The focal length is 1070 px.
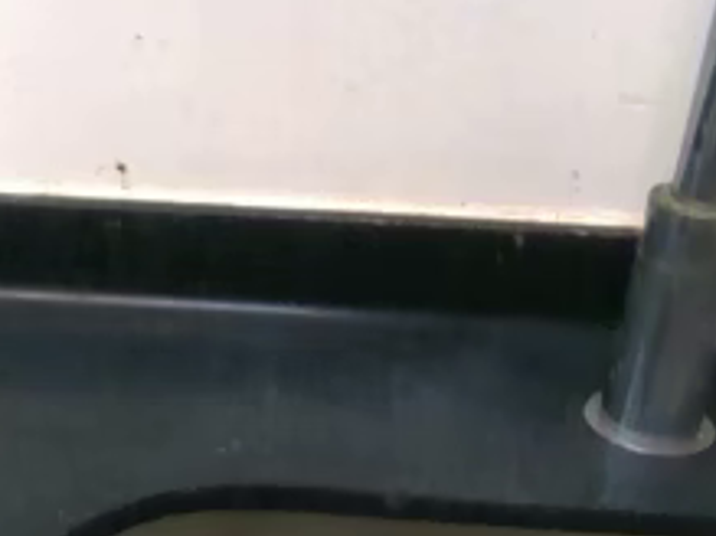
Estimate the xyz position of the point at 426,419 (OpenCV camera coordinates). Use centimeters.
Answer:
(2.5, 6.0, 41.9)

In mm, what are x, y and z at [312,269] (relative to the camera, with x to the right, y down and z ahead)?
(-22, 2, 493)

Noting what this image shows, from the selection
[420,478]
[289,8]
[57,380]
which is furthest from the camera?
[289,8]

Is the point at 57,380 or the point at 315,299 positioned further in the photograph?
the point at 315,299

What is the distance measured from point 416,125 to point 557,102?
6.0 cm

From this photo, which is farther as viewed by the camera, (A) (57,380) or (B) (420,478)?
(A) (57,380)

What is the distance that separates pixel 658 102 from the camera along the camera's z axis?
48.8 centimetres

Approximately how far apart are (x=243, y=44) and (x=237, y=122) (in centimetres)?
3.5

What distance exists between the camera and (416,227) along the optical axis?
1.598 ft

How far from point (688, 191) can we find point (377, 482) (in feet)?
0.489

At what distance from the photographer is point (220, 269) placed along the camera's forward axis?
49.2 centimetres

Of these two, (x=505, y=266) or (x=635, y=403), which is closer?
(x=635, y=403)

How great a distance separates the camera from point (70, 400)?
0.413 meters

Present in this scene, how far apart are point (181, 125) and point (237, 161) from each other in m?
0.030

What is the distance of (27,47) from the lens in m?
0.470

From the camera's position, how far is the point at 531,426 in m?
0.419

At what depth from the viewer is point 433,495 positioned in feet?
1.225

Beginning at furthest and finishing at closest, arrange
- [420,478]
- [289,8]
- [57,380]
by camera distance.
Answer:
[289,8] → [57,380] → [420,478]

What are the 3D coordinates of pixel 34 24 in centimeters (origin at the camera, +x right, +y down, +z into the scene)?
(-14.2, -10.6, 46.7)

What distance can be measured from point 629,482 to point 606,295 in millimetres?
129

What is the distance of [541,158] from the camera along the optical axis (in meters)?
0.497

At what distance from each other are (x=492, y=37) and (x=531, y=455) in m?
0.182

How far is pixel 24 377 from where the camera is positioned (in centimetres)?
42.6
